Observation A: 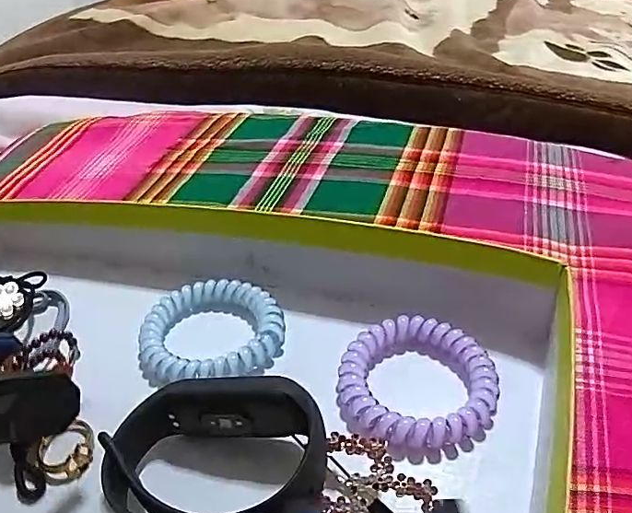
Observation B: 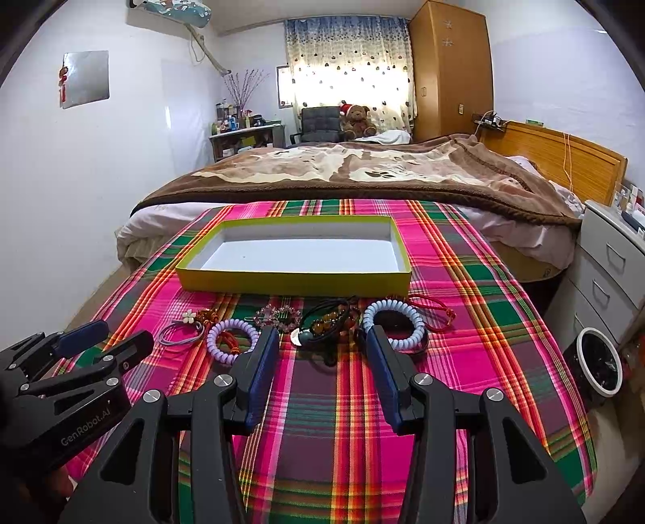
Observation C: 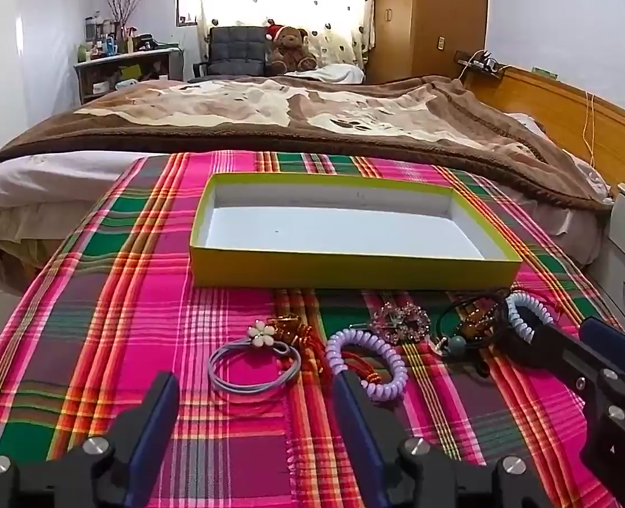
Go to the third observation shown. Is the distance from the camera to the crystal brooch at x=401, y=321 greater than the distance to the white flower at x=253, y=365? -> yes
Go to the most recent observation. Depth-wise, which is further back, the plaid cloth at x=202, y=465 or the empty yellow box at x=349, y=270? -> the empty yellow box
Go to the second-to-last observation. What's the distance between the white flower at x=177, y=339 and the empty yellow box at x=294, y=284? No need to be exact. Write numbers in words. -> fourteen centimetres
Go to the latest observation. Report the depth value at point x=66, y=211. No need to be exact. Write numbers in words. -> fifty-five centimetres
